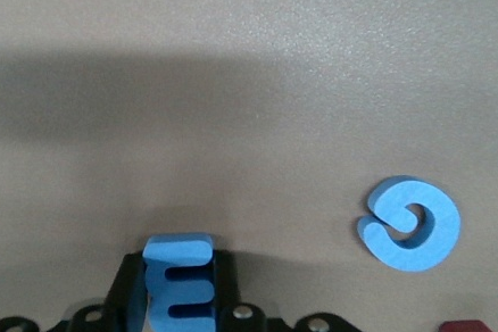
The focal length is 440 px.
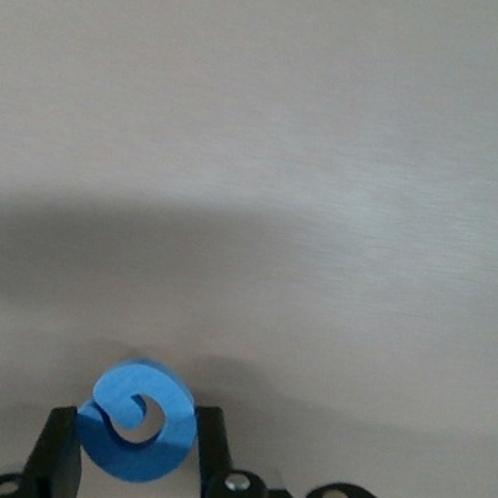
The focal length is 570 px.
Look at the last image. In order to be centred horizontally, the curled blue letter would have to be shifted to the right.
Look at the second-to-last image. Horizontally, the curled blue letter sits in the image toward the right.
